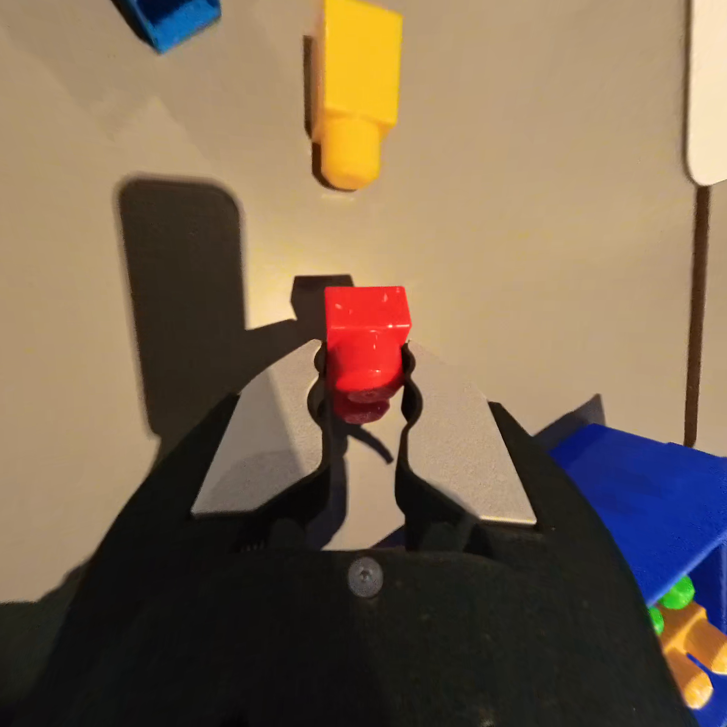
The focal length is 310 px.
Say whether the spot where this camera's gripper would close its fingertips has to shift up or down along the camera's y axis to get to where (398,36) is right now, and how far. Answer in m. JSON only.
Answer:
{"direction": "up", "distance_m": 0.121}

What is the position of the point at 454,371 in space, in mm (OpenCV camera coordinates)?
(31, 3, 104)

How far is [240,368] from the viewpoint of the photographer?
0.160 m

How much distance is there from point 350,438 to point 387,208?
0.443ft

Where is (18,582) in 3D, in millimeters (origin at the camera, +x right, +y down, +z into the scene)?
(-166, 106, 147)

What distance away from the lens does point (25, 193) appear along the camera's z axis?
119 millimetres

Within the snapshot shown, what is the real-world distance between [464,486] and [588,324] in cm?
23.4

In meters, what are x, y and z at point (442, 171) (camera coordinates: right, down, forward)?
(0.044, -0.108, 0.172)

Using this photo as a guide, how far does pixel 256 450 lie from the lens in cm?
7.4

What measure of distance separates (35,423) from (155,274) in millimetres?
85

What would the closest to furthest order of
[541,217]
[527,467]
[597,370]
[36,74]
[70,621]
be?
[70,621], [527,467], [36,74], [541,217], [597,370]

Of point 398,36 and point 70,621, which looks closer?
point 70,621

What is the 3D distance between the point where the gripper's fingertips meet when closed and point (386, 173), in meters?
0.094

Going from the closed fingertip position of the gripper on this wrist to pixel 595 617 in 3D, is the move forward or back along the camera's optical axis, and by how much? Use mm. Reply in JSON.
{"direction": "back", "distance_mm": 95}

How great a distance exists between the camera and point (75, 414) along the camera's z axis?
140 millimetres

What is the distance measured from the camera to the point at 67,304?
131mm

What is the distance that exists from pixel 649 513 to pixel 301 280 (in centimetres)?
23.3

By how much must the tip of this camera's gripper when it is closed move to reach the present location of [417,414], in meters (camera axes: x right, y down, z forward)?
(0.016, 0.025, -0.055)

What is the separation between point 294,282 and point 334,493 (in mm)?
131

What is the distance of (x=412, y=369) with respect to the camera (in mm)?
105

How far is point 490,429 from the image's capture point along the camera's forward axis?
0.266ft

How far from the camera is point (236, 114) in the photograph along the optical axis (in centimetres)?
13.6

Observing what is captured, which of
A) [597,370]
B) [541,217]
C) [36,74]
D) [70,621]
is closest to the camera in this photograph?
[70,621]

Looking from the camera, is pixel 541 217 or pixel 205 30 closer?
pixel 205 30

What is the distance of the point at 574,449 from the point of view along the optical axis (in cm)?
24.0

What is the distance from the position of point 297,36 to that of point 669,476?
31.2cm
